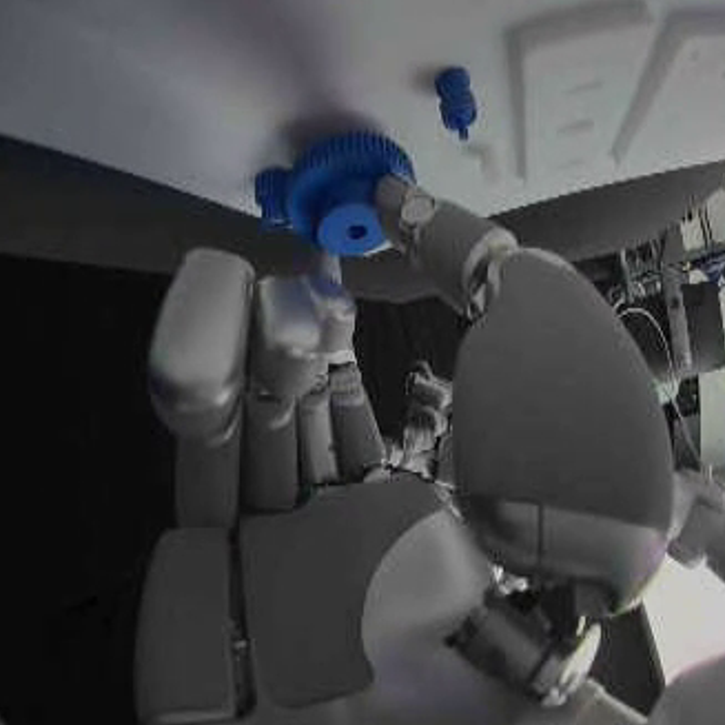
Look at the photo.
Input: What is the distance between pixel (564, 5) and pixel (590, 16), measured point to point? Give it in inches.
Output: Looks like 0.4 in.
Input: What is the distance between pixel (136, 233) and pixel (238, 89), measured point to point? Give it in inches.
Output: Looks like 6.1 in.
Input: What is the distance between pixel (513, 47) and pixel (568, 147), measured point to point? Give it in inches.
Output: Looks like 3.0 in.
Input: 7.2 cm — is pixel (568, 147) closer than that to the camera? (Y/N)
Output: N.
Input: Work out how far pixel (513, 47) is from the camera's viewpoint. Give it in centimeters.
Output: I'd say 6.9 cm.
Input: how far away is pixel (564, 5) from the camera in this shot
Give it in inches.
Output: 2.0 in.
